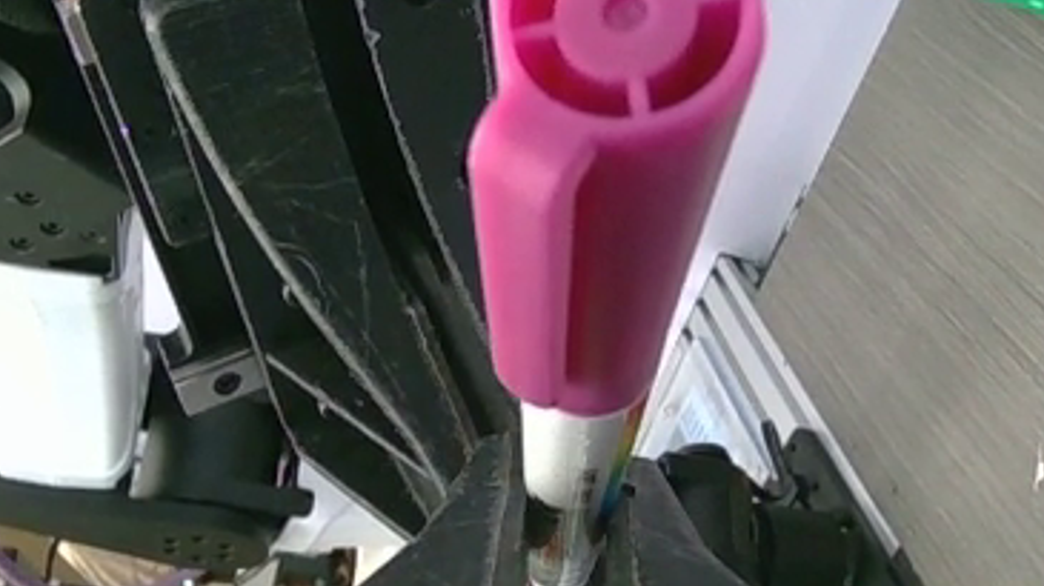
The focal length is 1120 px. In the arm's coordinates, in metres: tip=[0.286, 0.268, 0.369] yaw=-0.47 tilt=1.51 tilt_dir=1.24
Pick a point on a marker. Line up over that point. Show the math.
Marker: at (630, 15)
Going straight down, the gripper lands: right of the picture
Error right in the picture ≈ 0.085 m (as if seen from straight overhead; perspective puts the point's pixel left of the landing spot)
Error up in the picture ≈ -0.014 m
Picture right, in the arm's axes = (cos(yaw), sin(yaw)) = (cos(-0.47), sin(-0.47)) = (0.892, -0.453)
Picture up, in the arm's axes = (-sin(yaw), cos(yaw)) = (0.453, 0.892)
Move = error right · picture right + error up · picture up = 0.085 · (0.892, -0.453) + (-0.014) · (0.453, 0.892) = (0.069, -0.051) m
Goal = tip + move = (0.286, 0.268) + (0.069, -0.051) = (0.355, 0.217) m
Distance to move = √(0.069² + (-0.051)²) = 0.086 m
Lined up before moving (within 0.02 m)? 0.086 ≥ 0.02, so no
